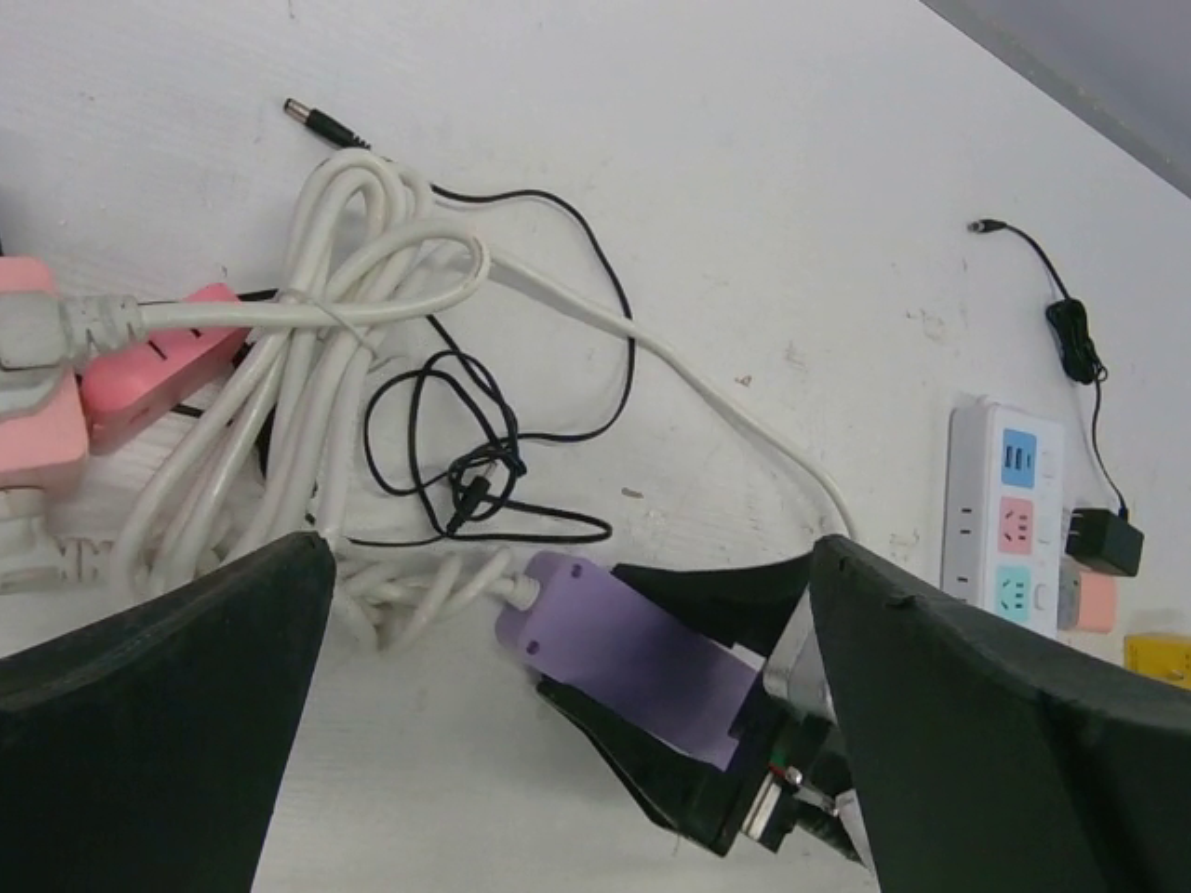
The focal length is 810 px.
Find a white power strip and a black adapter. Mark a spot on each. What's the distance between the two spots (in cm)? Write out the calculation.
White power strip: pixel (1007, 445), depth: about 49.3 cm
Black adapter: pixel (1106, 540), depth: about 55.0 cm
Gap across the image: about 11.8 cm
Depth gap = 55.0 - 49.3 = 5.7 cm
Distance = sqrt(gap across the image^2 + depth gap^2) = sqrt(11.8^2 + 5.7^2) = 13.1 cm
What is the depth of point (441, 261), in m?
0.346
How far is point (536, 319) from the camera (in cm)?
37.4
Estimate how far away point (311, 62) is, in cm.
32.9
